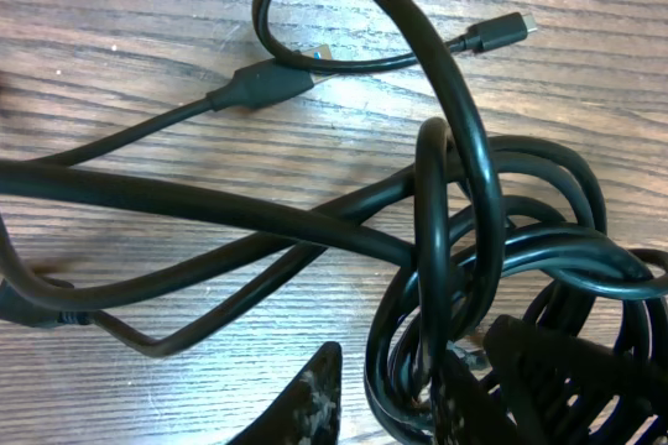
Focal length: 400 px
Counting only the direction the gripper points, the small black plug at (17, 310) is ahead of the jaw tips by 4.5 cm.
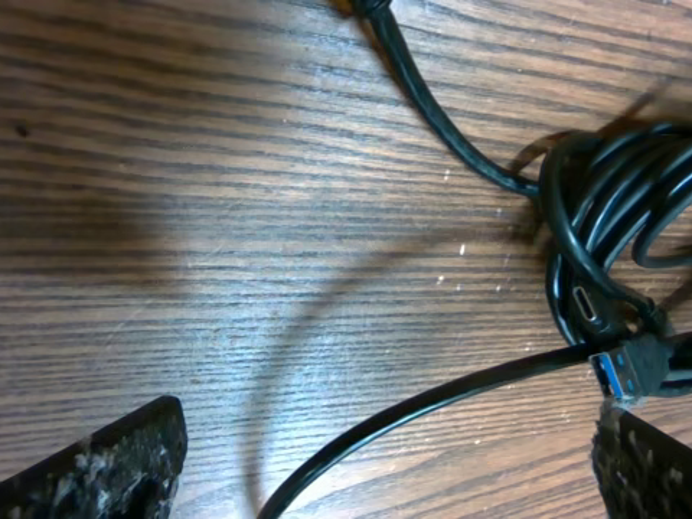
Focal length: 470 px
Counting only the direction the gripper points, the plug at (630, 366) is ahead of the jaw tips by 3.0 cm.
